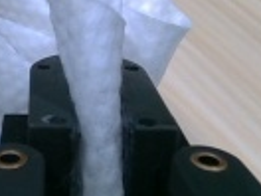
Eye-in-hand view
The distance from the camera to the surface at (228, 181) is 6.8 cm.
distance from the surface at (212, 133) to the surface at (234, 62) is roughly 4.1 cm
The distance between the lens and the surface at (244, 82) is 20.0 cm.
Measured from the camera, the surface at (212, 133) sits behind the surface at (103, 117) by 10.0 cm.
